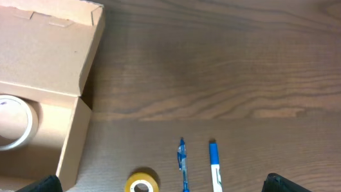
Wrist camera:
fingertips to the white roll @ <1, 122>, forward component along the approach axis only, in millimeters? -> Approx. 242mm
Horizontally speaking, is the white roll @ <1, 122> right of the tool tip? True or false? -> False
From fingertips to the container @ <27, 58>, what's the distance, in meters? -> Approx. 0.295m
